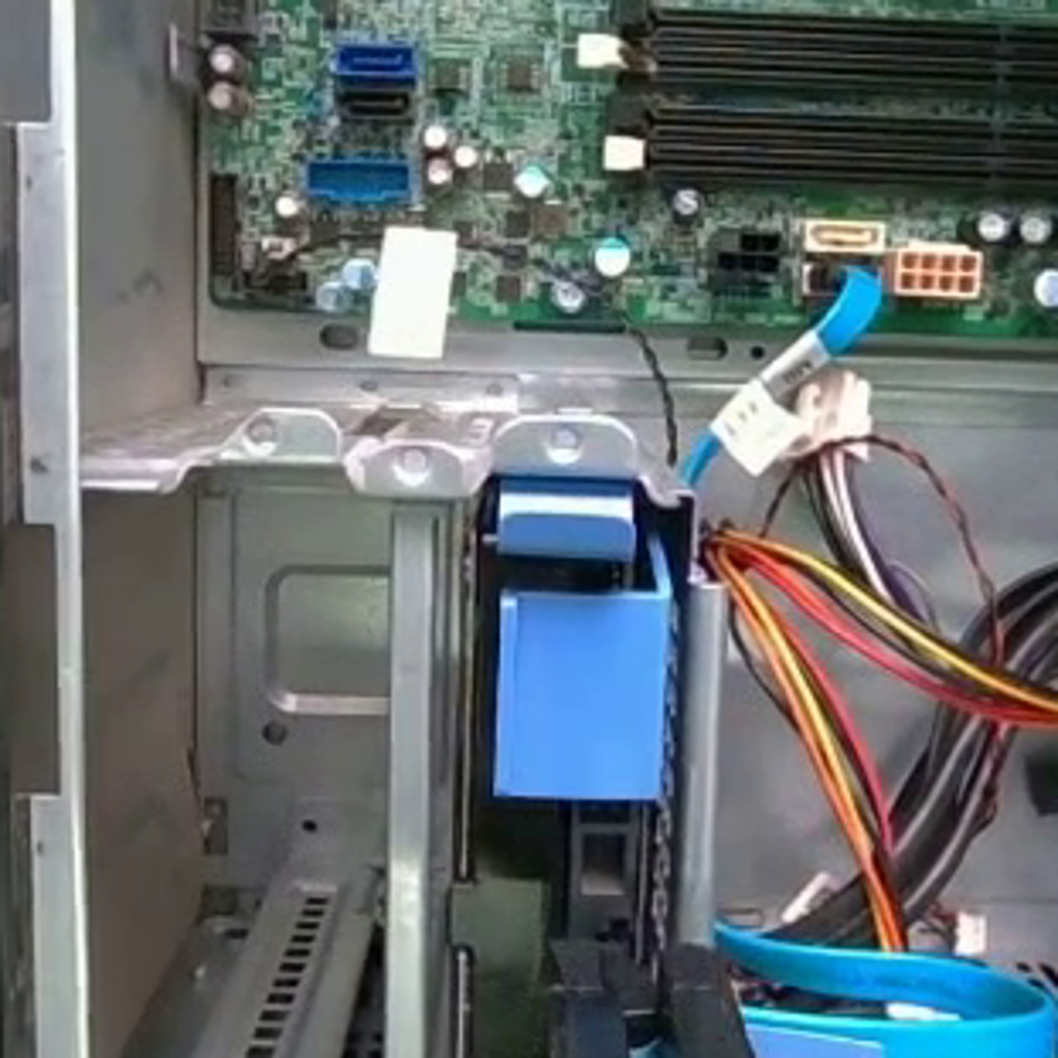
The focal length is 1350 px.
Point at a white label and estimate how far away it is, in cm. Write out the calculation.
Pixel: (413, 256)
Endpoints: (404, 355), (420, 230)
Size in pixels = √((420 - 404)² + (355 - 230)²) = 126 px
Actual size ≈ 2.4 cm
Depth = focal length · actual size / size in pixels = 1350 · 2.4 / 126 = 25.7 cm
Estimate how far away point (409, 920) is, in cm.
17.3
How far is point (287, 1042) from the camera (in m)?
0.246
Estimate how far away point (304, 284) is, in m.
0.286
